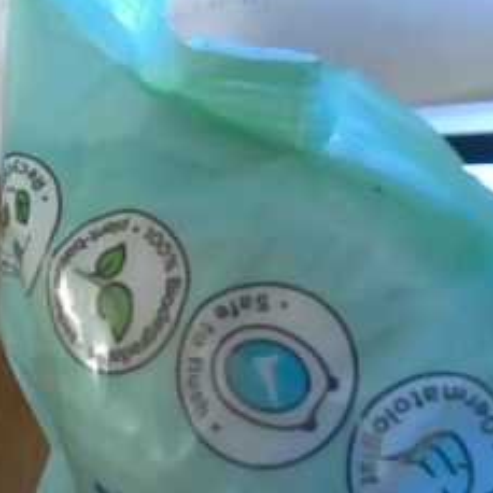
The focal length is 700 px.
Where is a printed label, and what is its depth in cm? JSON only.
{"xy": [265, 358], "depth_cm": 6.6}
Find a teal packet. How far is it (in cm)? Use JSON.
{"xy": [343, 369], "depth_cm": 6.6}
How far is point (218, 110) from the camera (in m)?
0.077
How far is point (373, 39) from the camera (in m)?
0.191
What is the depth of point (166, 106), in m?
0.078
